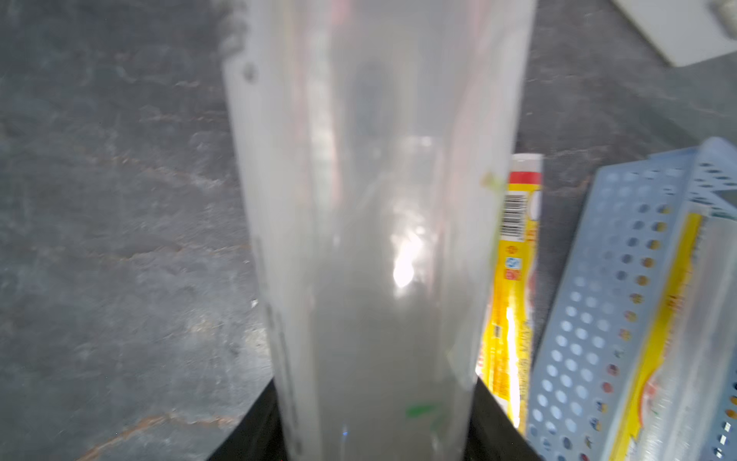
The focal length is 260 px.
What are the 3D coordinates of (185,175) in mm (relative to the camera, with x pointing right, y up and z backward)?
(-133, 33, -184)

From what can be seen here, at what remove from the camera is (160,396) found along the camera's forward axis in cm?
19.2

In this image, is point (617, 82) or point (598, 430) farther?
point (617, 82)

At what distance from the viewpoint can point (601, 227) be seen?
0.260 meters

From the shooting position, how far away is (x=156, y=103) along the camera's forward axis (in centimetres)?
17.7

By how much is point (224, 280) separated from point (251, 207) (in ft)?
0.184

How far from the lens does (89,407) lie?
182 millimetres

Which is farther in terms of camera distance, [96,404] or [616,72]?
[616,72]

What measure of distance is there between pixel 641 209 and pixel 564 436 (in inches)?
8.07

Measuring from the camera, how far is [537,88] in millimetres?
251

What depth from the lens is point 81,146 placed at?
6.63 inches

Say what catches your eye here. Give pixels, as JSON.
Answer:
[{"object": "clear white-and-green roll", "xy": [379, 199]}]

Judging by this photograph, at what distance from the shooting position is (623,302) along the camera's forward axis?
22.4 cm

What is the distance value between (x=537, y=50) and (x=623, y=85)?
117 millimetres

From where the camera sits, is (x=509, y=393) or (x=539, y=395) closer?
(x=509, y=393)

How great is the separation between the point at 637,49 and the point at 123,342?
1.768ft

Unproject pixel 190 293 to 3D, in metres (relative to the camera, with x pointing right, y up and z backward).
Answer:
(-0.135, -0.048, -0.191)

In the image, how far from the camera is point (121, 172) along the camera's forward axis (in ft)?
0.573
